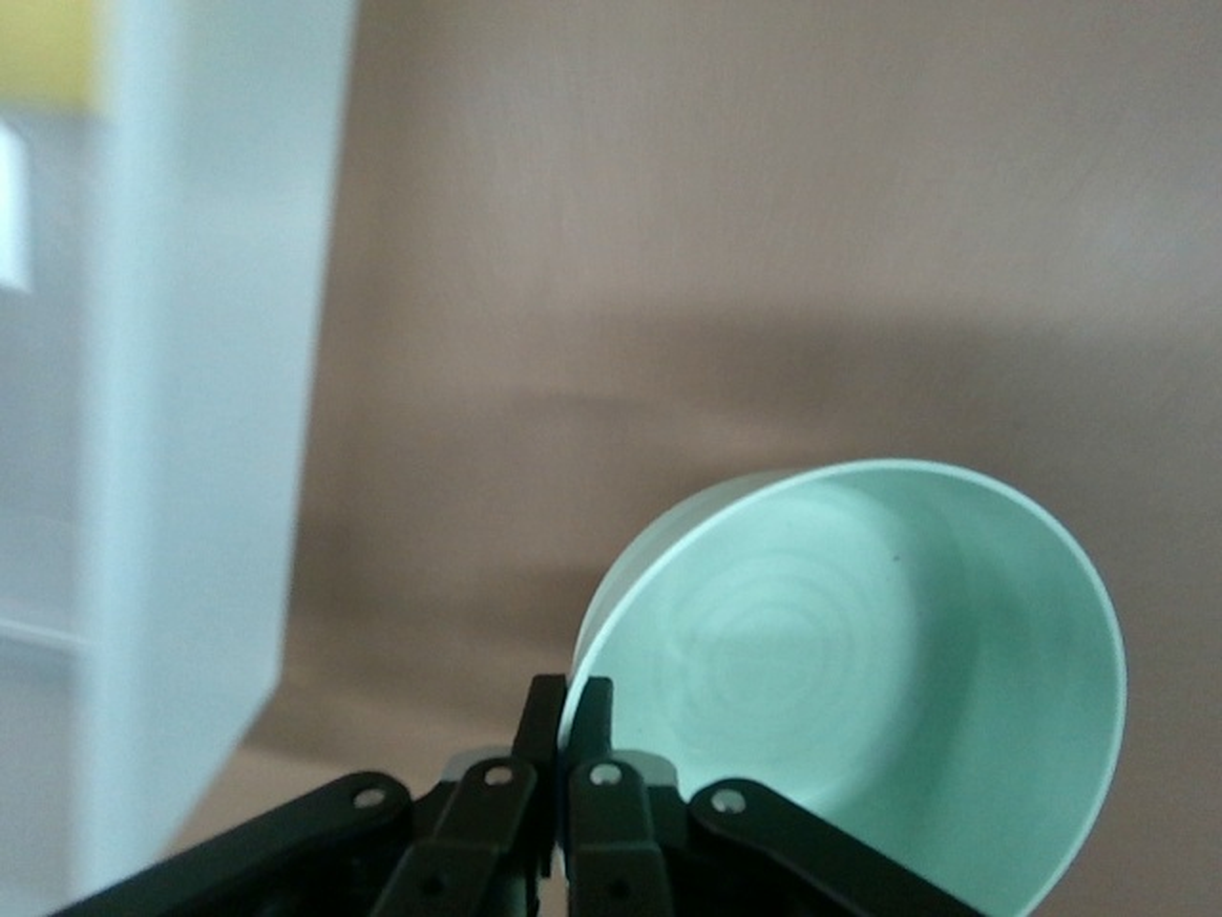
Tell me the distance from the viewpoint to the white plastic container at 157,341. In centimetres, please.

14.0 centimetres

